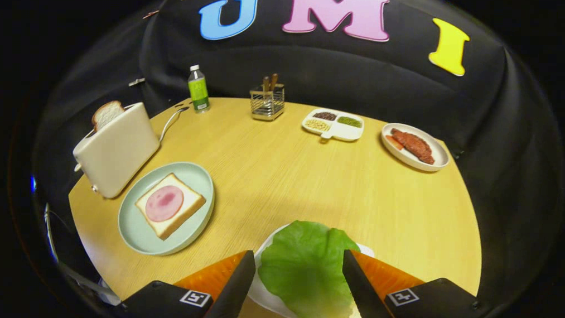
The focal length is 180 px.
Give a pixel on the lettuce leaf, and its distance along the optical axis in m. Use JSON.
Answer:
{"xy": [303, 269], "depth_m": 0.169}

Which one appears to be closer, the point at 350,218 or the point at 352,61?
the point at 350,218

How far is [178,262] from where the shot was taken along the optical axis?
18.8cm

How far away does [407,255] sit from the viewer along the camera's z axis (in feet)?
0.571

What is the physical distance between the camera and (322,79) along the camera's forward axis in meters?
0.592

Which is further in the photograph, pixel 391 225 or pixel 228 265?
pixel 391 225

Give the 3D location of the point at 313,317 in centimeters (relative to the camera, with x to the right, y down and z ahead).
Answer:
(2.7, 19.0, 11.8)

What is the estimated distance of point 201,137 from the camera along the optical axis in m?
0.479

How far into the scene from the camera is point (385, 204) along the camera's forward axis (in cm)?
25.7

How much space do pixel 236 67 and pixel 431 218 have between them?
33.39 inches

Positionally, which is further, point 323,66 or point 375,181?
point 323,66

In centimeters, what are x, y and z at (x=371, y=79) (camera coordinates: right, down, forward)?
(28.9, -32.7, 52.2)

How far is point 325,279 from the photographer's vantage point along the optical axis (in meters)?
0.155

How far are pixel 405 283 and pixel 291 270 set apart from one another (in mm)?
139

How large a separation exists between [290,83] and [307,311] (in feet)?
2.396

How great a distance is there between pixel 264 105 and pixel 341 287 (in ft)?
1.646

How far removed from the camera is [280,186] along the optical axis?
0.309 meters

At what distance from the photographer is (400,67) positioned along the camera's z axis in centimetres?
44.6
